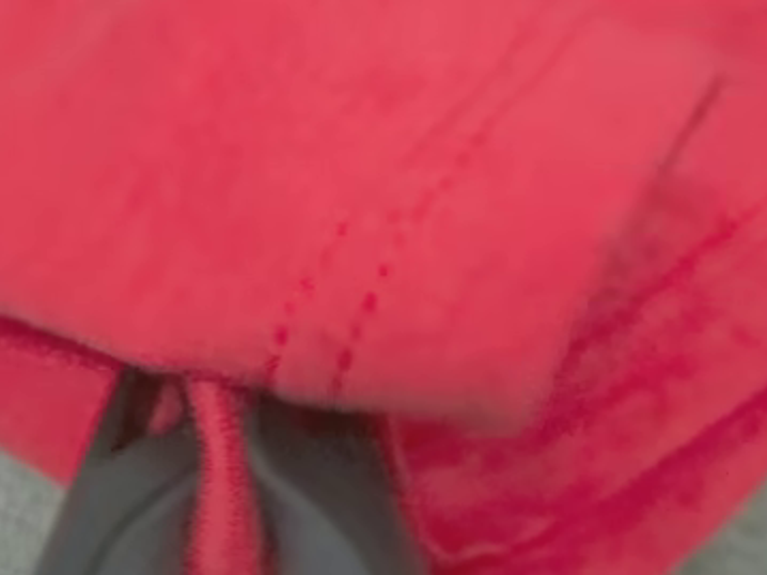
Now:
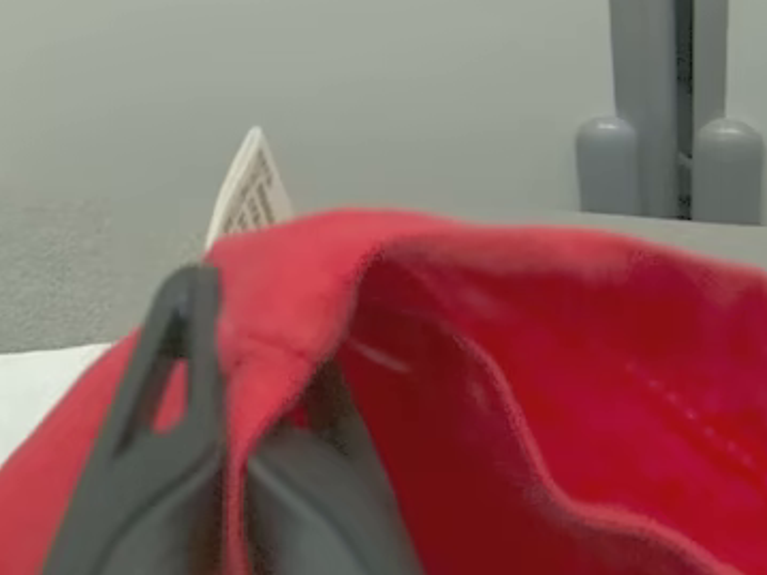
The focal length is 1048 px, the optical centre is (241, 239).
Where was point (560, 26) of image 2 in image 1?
out of view
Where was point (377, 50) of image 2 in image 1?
out of view
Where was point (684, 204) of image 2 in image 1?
out of view
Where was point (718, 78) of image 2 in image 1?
out of view
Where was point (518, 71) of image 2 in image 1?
out of view
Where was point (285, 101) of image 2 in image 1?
out of view
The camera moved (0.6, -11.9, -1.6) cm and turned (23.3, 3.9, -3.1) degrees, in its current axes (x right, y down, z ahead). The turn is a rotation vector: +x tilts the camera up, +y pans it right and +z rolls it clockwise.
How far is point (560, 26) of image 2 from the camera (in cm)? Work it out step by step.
Same point in image 1: out of view, so can't triangulate
Depth ≈ 63.9 cm
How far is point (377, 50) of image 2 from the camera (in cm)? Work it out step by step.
Same point in image 1: out of view, so can't triangulate
Depth ≈ 70.8 cm
